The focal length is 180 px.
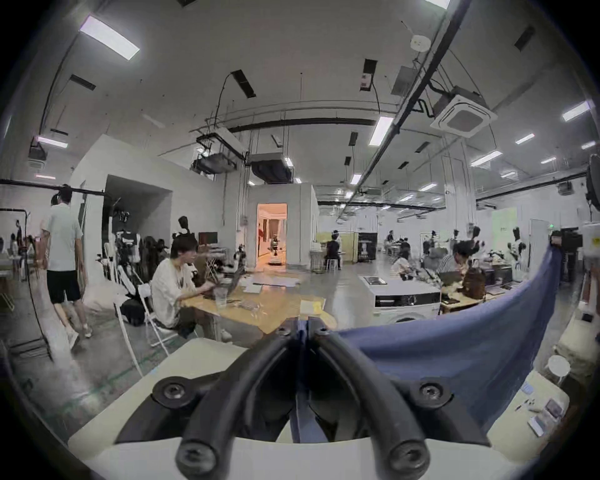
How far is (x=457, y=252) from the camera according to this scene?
1.293 m
